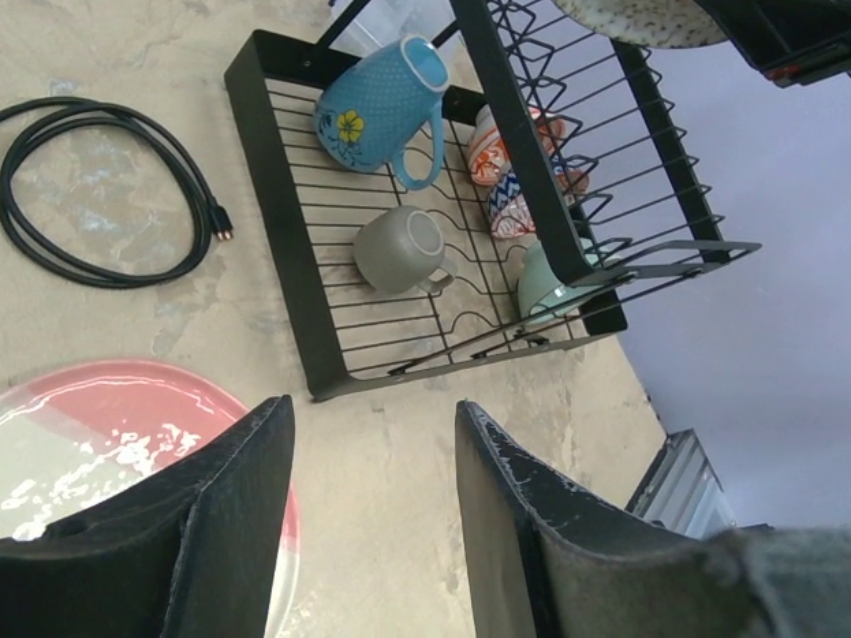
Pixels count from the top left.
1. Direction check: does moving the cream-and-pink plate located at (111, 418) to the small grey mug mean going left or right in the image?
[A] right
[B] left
[A]
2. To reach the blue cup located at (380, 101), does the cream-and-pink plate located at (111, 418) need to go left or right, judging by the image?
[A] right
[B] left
[A]
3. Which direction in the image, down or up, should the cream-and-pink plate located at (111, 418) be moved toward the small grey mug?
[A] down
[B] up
[B]
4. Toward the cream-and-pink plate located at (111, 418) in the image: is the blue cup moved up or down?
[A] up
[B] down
[B]
